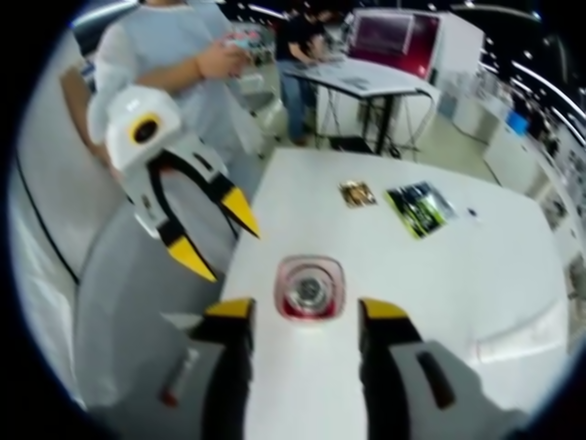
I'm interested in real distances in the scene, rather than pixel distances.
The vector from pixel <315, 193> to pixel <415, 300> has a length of 26 cm.
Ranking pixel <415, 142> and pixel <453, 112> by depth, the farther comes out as pixel <453, 112>.
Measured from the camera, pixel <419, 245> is 29 cm away.
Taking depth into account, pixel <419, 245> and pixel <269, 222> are 27 cm apart.
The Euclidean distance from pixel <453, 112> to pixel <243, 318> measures 442 cm.
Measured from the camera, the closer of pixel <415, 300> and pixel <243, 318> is pixel <243, 318>.
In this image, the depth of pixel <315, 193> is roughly 37 cm.
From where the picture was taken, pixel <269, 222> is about 33 cm away.
